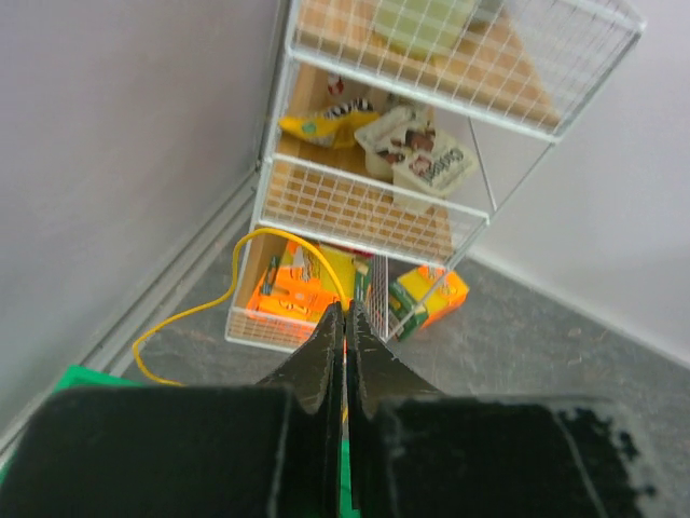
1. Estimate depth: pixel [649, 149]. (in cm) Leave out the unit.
60.1
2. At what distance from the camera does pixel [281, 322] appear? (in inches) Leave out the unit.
20.3
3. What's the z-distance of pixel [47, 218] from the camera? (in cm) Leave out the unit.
37.2
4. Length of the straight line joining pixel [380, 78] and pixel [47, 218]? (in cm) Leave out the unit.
31.7
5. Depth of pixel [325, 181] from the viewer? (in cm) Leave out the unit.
41.2
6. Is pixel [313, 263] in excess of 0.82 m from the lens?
No
